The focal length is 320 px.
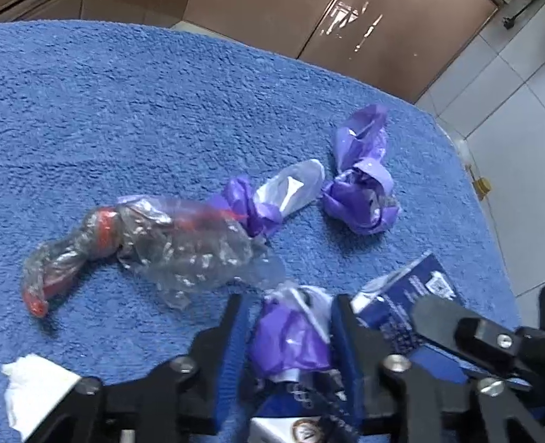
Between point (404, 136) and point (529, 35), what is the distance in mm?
778

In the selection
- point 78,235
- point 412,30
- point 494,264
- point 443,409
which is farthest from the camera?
point 412,30

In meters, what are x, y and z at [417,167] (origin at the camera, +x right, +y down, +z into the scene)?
(0.147, -0.055, 0.301)

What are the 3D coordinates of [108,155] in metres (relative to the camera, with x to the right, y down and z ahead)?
(-0.096, -0.038, 0.167)

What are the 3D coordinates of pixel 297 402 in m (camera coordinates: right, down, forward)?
(0.008, 0.061, 0.096)

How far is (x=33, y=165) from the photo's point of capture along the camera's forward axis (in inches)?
5.61

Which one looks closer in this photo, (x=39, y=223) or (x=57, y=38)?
(x=39, y=223)

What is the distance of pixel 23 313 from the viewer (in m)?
0.109

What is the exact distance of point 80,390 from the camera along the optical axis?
2.52 inches

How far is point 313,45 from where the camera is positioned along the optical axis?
98.1 cm

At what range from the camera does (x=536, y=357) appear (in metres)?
0.085

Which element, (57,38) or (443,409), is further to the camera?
(57,38)

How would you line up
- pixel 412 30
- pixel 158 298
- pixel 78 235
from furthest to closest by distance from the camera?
pixel 412 30
pixel 158 298
pixel 78 235

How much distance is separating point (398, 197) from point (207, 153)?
0.163 m

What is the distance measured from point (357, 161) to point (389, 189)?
1.45 inches

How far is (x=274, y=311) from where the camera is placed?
0.112 meters

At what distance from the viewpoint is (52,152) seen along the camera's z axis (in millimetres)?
152

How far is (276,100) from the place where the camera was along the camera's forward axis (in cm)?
25.4

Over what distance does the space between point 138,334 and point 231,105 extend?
17.3 cm

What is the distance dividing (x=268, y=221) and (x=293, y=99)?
15.1 centimetres

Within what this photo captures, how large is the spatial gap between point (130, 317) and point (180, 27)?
1.134 meters

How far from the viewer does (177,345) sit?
135 mm
